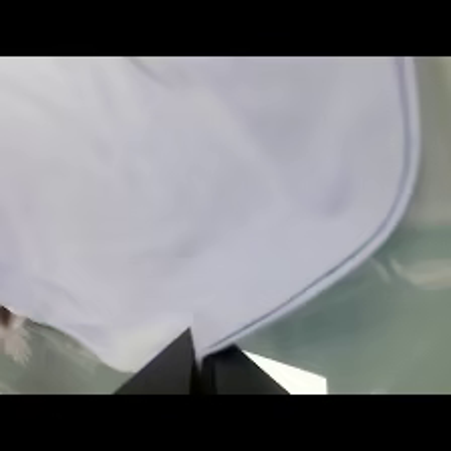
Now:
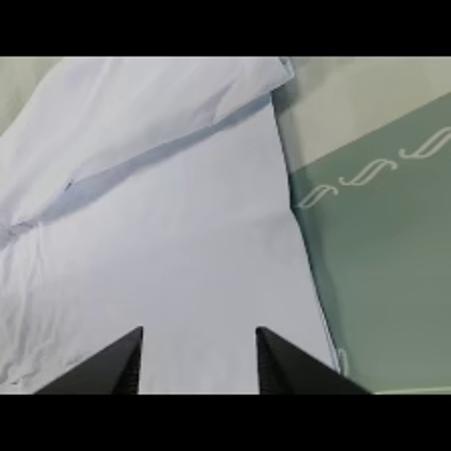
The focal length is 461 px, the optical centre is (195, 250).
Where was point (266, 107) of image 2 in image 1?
out of view
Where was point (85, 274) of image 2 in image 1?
[87, 215]
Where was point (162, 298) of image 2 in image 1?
[199, 297]
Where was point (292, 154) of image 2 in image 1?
out of view
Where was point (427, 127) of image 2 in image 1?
out of view
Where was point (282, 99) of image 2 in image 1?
out of view
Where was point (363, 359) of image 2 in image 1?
out of view
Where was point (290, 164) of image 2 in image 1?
out of view
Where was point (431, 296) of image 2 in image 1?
out of view
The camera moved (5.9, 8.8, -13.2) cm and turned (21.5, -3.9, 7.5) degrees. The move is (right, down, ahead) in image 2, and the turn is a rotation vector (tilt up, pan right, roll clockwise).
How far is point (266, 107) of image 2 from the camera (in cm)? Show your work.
Same point in image 1: out of view, so can't triangulate
Depth: about 28.4 cm
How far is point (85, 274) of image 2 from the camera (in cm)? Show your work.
Same point in image 1: (87, 215)
Lens distortion: small
With the camera's turn undone = (87, 215) rotated by (-21.5, 3.9, -7.5) degrees = (123, 404)
Parallax in y = 404 - 274 = 130 px
Pixels from centre = 404 - 250 = 154 px
Depth = (focal length * move down - pixels from centre * move ahead) / parallax = (461 * 8.8 - 154 * (-13.2)) / 130 = (4056.8 - (-2032.8)) / 130 = 6089.6 / 130 = 46.8 cm
